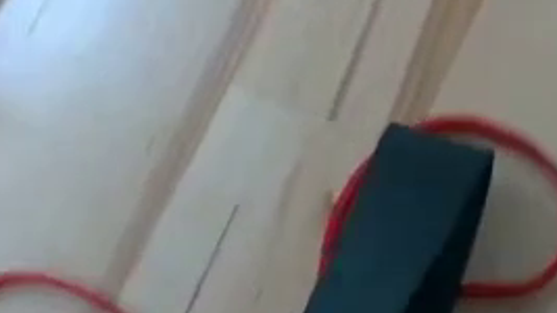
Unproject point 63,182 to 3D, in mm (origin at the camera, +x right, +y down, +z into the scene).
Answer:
(-48, 6, 159)

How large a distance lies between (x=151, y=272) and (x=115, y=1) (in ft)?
0.227

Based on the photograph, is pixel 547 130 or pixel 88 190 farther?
pixel 88 190

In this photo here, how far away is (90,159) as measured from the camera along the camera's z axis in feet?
0.520

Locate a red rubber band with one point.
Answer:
(535, 213)

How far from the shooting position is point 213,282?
13.7 cm

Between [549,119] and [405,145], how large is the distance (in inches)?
1.17

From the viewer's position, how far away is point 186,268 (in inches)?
5.52

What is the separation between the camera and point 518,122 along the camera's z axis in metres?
0.127

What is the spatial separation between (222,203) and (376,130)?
35 mm

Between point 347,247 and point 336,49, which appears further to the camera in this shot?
point 336,49

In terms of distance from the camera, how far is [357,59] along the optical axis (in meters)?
0.144

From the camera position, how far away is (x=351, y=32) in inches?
5.78

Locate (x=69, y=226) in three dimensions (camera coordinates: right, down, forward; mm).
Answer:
(-46, 16, 154)

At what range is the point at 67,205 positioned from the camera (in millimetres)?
156

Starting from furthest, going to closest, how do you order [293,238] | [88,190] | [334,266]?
[88,190]
[293,238]
[334,266]

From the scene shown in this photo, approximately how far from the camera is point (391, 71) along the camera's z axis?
0.140m

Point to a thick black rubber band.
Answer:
[393, 280]

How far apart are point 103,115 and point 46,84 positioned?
0.064ft
